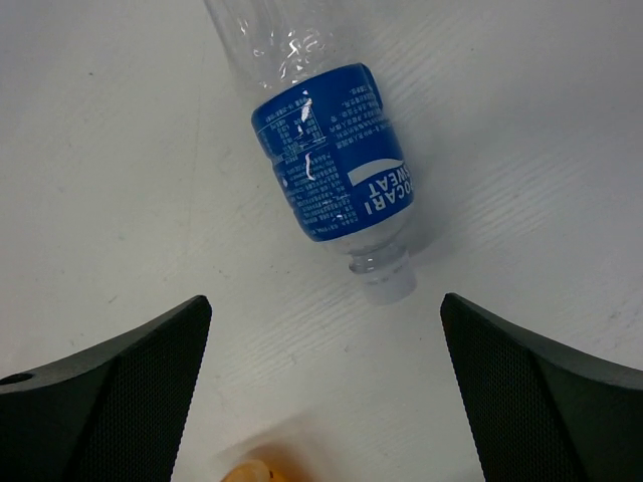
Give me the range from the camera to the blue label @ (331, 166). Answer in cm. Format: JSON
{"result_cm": 17.0}
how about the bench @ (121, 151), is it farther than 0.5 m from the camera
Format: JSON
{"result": false}
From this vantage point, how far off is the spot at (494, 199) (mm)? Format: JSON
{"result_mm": 221}
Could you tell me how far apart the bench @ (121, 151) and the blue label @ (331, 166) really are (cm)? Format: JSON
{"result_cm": 16.8}
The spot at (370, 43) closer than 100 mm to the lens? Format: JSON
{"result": false}
